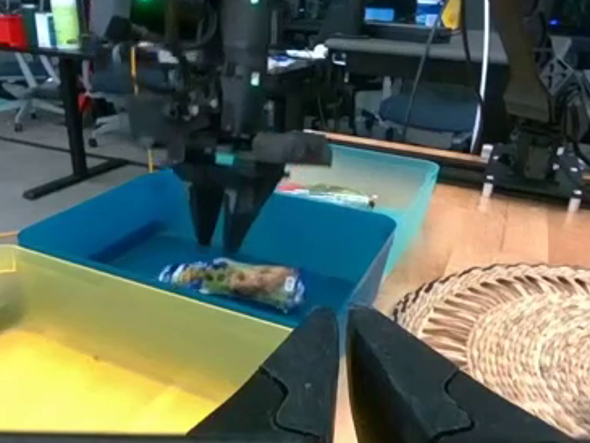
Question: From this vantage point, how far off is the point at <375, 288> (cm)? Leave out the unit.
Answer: 43.4

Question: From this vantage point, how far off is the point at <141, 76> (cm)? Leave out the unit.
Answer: 34.7

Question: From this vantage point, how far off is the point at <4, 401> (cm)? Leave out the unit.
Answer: 31.7

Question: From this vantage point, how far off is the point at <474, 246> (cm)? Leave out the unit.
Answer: 56.4

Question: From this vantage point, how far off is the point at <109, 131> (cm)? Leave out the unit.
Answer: 364.2

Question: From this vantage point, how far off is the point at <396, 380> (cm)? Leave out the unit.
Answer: 7.1

